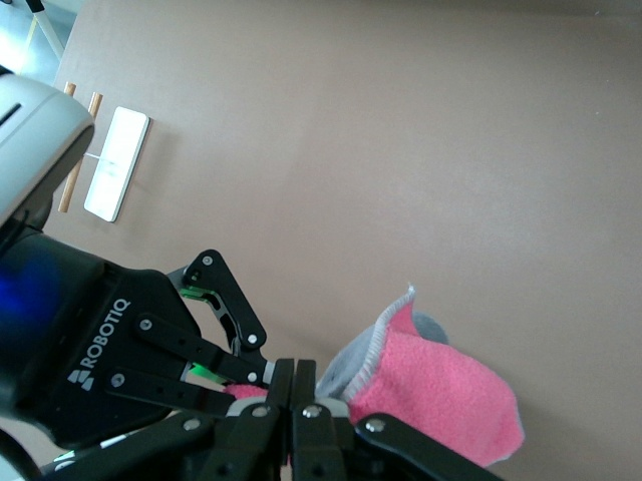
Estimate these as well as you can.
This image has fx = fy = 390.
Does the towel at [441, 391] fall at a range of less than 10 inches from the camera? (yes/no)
yes

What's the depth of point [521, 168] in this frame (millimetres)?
approx. 507 millimetres

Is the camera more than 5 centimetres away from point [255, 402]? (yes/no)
yes

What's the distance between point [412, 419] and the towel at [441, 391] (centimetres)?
approx. 1.8 centimetres

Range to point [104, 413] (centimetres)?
approx. 18.3 centimetres

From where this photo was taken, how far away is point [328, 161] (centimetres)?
approx. 63.9 centimetres

